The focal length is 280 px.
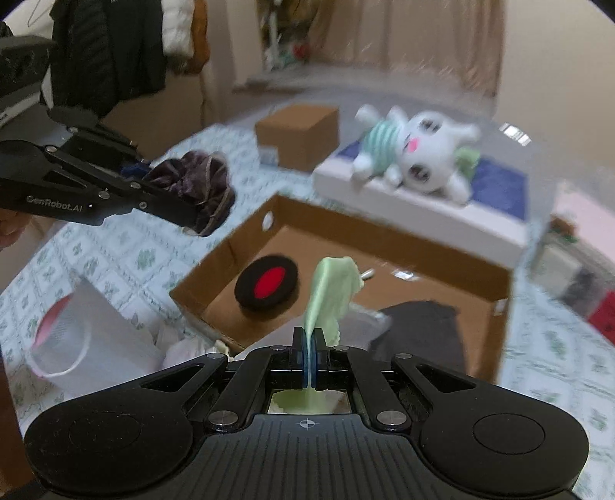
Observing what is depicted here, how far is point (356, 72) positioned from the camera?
1.492 m

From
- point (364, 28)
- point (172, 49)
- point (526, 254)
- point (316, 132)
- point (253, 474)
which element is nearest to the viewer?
point (253, 474)

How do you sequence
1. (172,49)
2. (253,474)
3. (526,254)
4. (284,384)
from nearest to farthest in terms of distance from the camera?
(253,474)
(284,384)
(526,254)
(172,49)

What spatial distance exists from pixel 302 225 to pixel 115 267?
32.6 centimetres

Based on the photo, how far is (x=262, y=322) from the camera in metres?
0.329

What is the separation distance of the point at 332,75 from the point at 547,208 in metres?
1.458

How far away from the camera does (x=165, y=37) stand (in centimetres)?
72.8

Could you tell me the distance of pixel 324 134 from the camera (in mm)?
567

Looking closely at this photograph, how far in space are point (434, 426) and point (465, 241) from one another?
381 millimetres

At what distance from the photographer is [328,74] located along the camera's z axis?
146.4 cm

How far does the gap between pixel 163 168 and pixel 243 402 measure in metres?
0.163

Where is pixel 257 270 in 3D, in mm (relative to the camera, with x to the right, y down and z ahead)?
(-61, 6, 353)

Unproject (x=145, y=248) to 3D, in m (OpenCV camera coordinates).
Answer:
(-0.278, -0.030, 0.441)

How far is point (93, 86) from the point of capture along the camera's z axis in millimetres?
673

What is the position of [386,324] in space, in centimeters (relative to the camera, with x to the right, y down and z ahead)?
(8.1, 5.9, 27.9)

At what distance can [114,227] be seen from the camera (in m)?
0.495

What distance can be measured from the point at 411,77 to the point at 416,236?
1661mm

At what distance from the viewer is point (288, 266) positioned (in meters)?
0.354

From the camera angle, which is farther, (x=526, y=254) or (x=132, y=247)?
(x=132, y=247)

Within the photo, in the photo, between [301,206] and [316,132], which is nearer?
[301,206]

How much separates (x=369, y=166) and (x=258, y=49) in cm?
169.9

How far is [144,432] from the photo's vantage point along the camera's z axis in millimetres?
45

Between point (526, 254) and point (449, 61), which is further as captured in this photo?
point (449, 61)
